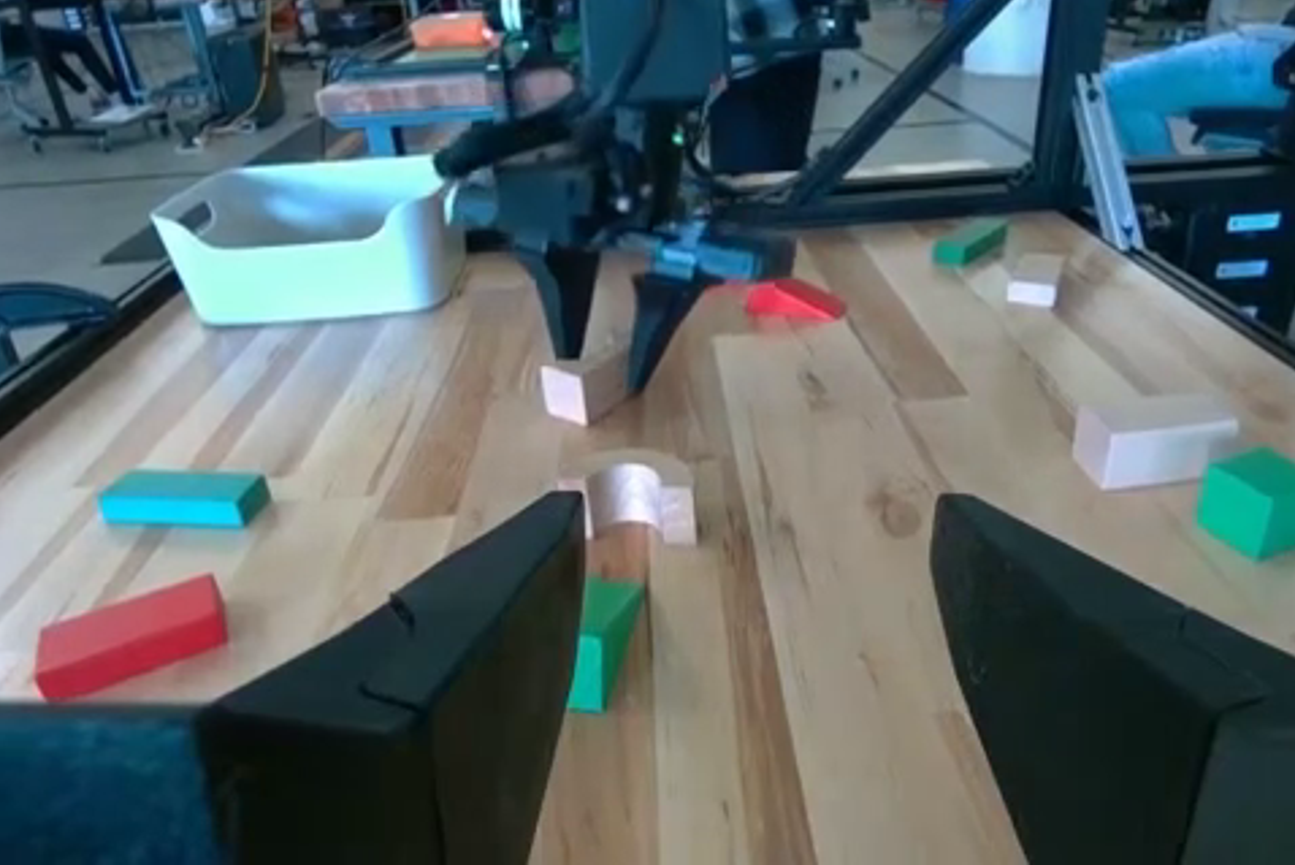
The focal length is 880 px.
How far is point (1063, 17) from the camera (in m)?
0.696
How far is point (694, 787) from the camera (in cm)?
27.2
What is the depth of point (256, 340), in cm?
60.2
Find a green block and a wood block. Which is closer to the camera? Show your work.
Green block: at (1263, 494), depth ≈ 34.1 cm
Wood block: at (1150, 443), depth ≈ 38.9 cm
Depths: 34.1 < 38.9
Closer to the camera: green block
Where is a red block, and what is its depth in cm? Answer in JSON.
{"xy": [101, 646], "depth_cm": 32.0}
